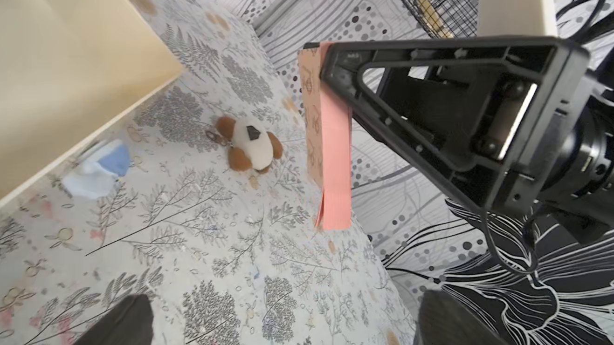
the small brown-and-white plush @ 251,148 camera distance: 40.8 centimeters
left/right shift for the small brown-and-white plush @ 251,148: left 3.7 centimeters
